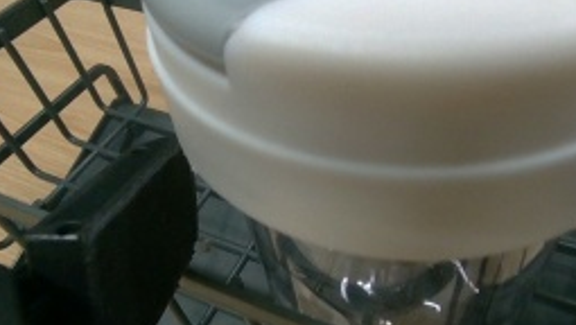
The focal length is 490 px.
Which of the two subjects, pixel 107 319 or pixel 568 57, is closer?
pixel 568 57

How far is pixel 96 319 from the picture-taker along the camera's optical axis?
0.220ft

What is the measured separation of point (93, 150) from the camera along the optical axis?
0.211 m

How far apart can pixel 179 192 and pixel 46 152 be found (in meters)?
0.221

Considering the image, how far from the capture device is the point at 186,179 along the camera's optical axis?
0.089m

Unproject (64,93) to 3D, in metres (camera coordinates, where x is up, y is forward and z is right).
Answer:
(0.028, 0.210, -0.091)

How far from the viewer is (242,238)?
0.201 metres

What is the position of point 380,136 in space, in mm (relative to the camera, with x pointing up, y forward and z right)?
(3, 51, 10)

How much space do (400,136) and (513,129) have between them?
0.011m

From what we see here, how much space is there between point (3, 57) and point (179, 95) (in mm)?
343

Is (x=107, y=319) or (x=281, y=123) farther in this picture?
(x=107, y=319)

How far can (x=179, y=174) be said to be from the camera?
86 mm

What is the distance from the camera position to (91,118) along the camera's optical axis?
0.291 m

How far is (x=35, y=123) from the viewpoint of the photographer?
20.3 cm

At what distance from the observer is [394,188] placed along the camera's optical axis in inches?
1.86

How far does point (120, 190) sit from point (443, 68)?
4.9 cm

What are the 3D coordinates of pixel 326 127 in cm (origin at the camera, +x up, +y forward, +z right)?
(0.3, 4.7, 0.4)

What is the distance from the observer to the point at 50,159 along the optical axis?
273 millimetres
